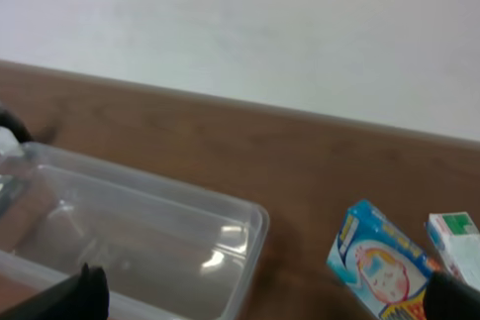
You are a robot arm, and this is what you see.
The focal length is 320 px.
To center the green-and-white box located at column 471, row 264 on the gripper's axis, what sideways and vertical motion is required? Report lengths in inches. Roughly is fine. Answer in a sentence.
Move 9 in right and 7 in down.
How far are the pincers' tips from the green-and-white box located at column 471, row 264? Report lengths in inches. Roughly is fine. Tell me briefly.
About 14 in.
